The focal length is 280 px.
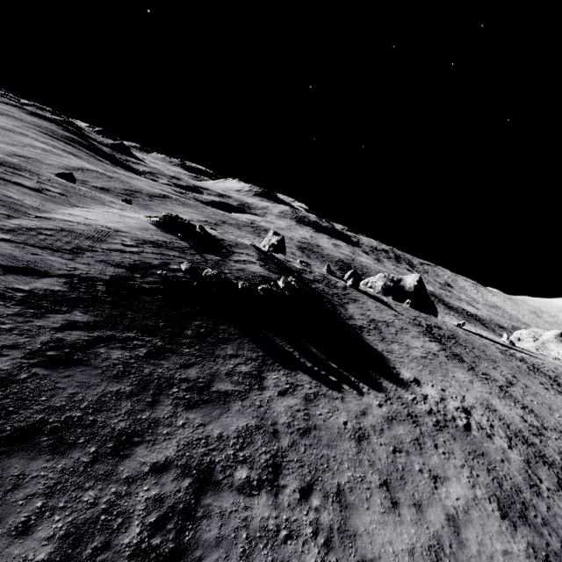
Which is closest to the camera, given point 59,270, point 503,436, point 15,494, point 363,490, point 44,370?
point 15,494

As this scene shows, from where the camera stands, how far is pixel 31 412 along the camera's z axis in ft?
21.3

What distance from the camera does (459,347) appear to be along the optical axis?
32125 millimetres

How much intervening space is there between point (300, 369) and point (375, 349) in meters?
9.20

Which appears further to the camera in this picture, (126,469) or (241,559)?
(126,469)

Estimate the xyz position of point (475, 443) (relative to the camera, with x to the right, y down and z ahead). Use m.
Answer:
(9.85, 8.20, 14.23)

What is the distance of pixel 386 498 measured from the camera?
8.95 meters

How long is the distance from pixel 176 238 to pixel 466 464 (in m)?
21.9

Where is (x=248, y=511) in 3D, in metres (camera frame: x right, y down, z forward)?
(-0.78, 5.64, 6.87)

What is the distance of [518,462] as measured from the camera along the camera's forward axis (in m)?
14.0

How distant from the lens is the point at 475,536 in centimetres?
893

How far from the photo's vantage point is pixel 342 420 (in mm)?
11820

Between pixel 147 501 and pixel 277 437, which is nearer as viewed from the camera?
pixel 147 501

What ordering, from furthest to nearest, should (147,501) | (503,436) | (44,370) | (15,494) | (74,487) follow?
(503,436) > (44,370) > (147,501) > (74,487) > (15,494)

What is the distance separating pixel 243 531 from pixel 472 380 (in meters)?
23.8

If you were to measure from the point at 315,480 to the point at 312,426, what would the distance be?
2.25 m

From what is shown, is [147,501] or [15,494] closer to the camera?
[15,494]

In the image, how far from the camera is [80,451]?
6297 mm

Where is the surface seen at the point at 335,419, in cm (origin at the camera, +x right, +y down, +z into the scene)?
(224, 574, 1166)

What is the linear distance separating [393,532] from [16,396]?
1048 centimetres

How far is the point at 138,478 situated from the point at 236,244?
23321mm

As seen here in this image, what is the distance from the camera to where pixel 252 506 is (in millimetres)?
7023

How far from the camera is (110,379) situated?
27.6 feet
